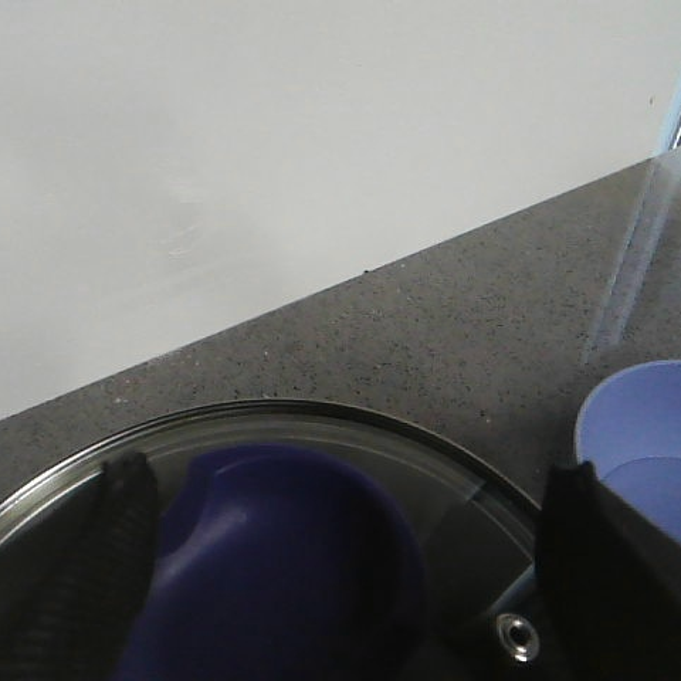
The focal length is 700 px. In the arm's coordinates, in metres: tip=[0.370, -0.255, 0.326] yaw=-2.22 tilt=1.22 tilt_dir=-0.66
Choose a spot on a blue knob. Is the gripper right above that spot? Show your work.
Blue knob: at (280, 568)
Where the gripper would land: (334, 657)
Offset right in the picture ≈ -0.013 m
Offset up in the picture ≈ 0.018 m
Picture right, in the arm's axes = (cos(yaw), sin(yaw)) = (cos(-2.22), sin(-2.22)) = (-0.605, -0.797)
Picture up, in the arm's axes = (-sin(yaw), cos(yaw)) = (0.797, -0.605)
Move = offset right × picture right + offset up × picture up = -0.013 × (-0.605, -0.797) + 0.018 × (0.797, -0.605) = (0.022, -0.001) m
Target = tip + move = (0.370, -0.255) + (0.022, -0.001) = (0.392, -0.256) m
Length of the move = √(0.022² + (-0.001)²) = 0.022 m
Lined up (within 0.02 m)? 0.022 ≥ 0.02, so no
